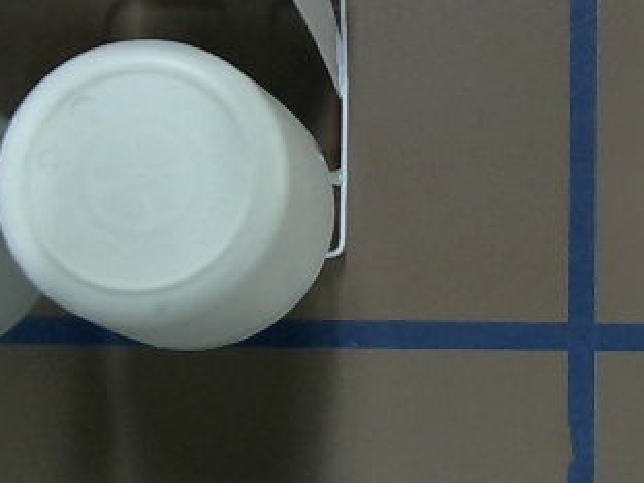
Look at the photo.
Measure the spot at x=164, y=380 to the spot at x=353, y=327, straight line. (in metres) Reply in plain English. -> Close to 0.069 m.
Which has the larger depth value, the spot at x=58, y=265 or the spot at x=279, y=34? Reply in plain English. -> The spot at x=279, y=34.
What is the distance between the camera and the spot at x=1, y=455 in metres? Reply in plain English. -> Looks like 0.357 m.
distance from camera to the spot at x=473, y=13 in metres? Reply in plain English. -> Its depth is about 0.345 m.
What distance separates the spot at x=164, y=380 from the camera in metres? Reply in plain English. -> 0.353 m from the camera.
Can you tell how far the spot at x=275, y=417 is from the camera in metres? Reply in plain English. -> About 0.350 m.
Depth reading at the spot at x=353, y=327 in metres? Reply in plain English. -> The camera is 0.348 m from the spot at x=353, y=327.
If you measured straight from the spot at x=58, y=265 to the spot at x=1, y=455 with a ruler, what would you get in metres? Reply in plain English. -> About 0.190 m.
